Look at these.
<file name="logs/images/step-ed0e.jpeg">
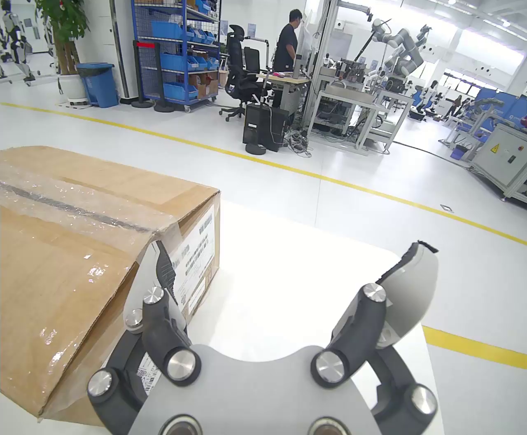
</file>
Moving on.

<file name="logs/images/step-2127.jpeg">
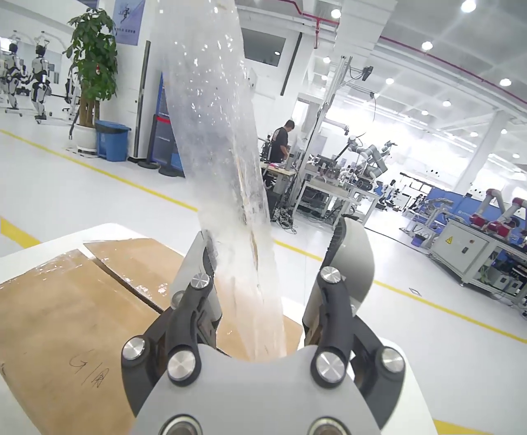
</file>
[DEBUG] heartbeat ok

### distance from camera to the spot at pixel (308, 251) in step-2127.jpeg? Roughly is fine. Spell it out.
two hundred twenty-six centimetres

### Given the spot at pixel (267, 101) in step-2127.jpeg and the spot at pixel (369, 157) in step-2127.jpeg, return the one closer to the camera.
the spot at pixel (369, 157) in step-2127.jpeg

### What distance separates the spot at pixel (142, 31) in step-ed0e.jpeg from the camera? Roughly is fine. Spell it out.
two hundred thirty-five centimetres

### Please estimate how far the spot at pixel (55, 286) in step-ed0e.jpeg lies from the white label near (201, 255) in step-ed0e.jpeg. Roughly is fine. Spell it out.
fourteen centimetres

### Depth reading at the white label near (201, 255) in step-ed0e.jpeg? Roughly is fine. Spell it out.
twenty-five centimetres

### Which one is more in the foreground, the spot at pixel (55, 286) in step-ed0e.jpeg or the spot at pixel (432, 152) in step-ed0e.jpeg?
the spot at pixel (55, 286) in step-ed0e.jpeg

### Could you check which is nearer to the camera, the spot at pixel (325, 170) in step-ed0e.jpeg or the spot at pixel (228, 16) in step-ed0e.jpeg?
the spot at pixel (325, 170) in step-ed0e.jpeg

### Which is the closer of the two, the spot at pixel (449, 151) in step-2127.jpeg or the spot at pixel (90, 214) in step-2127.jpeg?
the spot at pixel (90, 214) in step-2127.jpeg

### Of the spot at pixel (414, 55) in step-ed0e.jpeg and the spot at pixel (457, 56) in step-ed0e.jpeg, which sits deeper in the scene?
the spot at pixel (457, 56) in step-ed0e.jpeg

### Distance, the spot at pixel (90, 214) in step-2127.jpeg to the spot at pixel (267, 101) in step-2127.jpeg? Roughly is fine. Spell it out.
four hundred ninety-seven centimetres

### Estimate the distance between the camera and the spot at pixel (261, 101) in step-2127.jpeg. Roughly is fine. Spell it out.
five hundred twenty centimetres

